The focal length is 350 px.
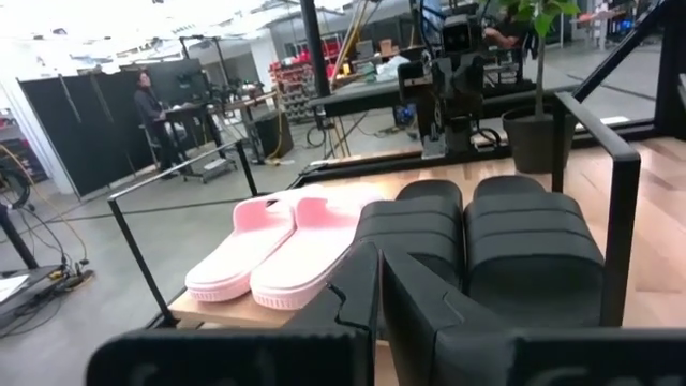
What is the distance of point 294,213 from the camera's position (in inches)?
17.61

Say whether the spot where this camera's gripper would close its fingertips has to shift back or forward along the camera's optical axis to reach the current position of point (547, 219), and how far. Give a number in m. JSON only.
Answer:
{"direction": "forward", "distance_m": 0.150}

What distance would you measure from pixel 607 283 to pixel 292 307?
9.53 inches

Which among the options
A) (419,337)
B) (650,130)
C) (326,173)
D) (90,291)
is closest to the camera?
(419,337)

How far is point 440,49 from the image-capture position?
50.5 cm

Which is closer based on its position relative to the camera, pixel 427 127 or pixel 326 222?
pixel 326 222

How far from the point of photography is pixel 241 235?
45.1 cm

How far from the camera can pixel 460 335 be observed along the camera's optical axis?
51 millimetres

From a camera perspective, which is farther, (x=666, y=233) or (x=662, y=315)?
(x=666, y=233)

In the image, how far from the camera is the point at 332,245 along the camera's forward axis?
0.364 metres

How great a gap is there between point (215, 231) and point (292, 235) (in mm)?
2226

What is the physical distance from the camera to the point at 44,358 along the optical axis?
1699mm

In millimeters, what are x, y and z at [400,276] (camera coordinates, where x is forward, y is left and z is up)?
(80, -12, -18)

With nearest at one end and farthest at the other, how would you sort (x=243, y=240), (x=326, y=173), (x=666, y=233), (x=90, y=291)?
(x=666, y=233)
(x=243, y=240)
(x=326, y=173)
(x=90, y=291)

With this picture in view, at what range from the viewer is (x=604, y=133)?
7.56 inches

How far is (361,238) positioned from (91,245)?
3.261 meters

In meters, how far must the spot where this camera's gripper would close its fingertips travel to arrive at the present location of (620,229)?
0.146

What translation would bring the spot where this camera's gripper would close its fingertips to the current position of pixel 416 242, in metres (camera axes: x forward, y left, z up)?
(0.151, -0.043, -0.016)

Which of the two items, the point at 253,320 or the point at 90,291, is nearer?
the point at 253,320

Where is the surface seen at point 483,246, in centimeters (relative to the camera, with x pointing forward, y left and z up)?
(24.6, -9.8, -3.5)

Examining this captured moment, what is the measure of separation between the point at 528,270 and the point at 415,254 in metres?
0.073

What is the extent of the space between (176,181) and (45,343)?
2140mm

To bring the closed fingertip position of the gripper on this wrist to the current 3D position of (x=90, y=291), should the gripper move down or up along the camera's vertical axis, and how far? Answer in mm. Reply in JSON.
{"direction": "down", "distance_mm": 577}

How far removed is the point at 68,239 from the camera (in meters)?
2.955

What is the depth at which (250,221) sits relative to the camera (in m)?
0.467

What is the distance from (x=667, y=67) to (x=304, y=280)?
0.700 m

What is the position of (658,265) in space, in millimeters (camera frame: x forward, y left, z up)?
(298, -272, -60)
